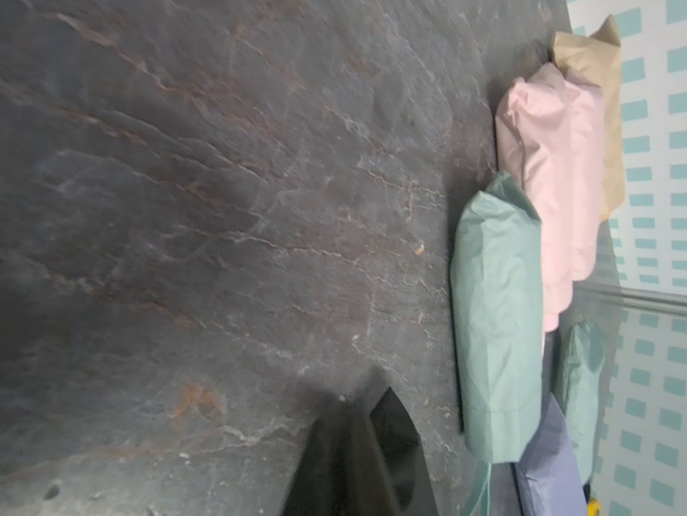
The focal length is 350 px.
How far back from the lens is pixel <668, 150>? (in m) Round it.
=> That's 0.50 metres.
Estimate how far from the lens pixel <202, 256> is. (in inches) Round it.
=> It's 5 inches away.
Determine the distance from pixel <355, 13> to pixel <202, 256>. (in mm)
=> Roughly 124 millimetres in a straight line.
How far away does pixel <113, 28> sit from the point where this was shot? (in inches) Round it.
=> Estimated at 4 inches.
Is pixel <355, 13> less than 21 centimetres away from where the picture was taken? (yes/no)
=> Yes.
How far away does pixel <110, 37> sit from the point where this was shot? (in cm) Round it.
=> Depth: 9 centimetres.
